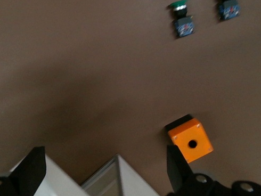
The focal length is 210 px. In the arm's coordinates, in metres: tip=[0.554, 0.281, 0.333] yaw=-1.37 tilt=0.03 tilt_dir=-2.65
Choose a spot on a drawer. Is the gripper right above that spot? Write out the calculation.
Drawer: pixel (124, 182)
Going straight down, the gripper lands at: (112, 78)
Error right in the picture ≈ 0.022 m
Error up in the picture ≈ -0.202 m
Picture right, in the arm's axes = (cos(yaw), sin(yaw)) = (cos(-1.37), sin(-1.37)) = (0.199, -0.980)
Picture up, in the arm's axes = (-sin(yaw), cos(yaw)) = (0.980, 0.199)
Move = error right * picture right + error up * picture up = 0.022 * (0.199, -0.980) + (-0.202) * (0.980, 0.199) = (-0.194, -0.062) m
Target = tip + move = (0.554, 0.281) + (-0.194, -0.062) = (0.360, 0.219) m
Length of the move = sqrt((-0.194)^2 + (-0.062)^2) = 0.204 m
Lined up (within 0.02 m)? 0.204 >= 0.02, so no
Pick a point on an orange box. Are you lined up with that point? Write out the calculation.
Orange box: pixel (190, 138)
Going straight down, the gripper lands at: (112, 78)
Error right in the picture ≈ 0.177 m
Error up in the picture ≈ -0.134 m
Picture right, in the arm's axes = (cos(yaw), sin(yaw)) = (cos(-1.37), sin(-1.37)) = (0.199, -0.980)
Picture up, in the arm's axes = (-sin(yaw), cos(yaw)) = (0.980, 0.199)
Move = error right * picture right + error up * picture up = 0.177 * (0.199, -0.980) + (-0.134) * (0.980, 0.199) = (-0.096, -0.200) m
Target = tip + move = (0.554, 0.281) + (-0.096, -0.200) = (0.458, 0.081) m
Length of the move = sqrt((-0.096)^2 + (-0.200)^2) = 0.222 m
Lined up (within 0.02 m)? 0.222 >= 0.02, so no
